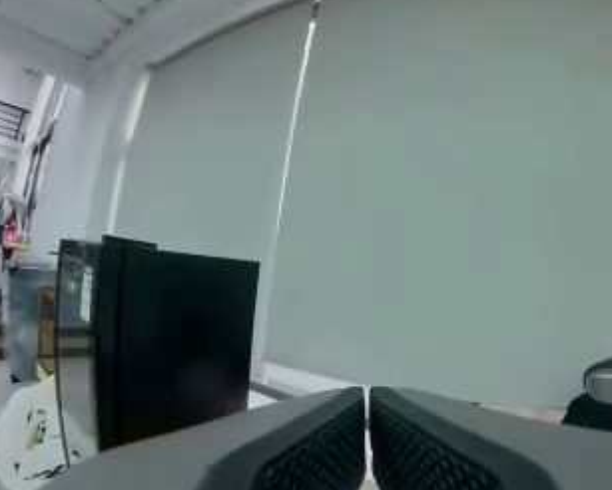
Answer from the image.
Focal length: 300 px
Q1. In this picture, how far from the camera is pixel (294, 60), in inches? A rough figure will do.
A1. ~55 inches

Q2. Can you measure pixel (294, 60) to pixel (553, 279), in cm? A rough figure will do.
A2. ~151 centimeters

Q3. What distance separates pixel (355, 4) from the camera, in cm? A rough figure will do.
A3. ~125 centimeters

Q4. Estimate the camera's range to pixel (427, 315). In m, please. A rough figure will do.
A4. ~0.93 meters

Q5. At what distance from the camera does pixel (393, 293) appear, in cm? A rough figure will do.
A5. ~100 centimeters

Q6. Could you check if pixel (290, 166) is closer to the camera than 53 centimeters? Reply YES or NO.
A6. NO

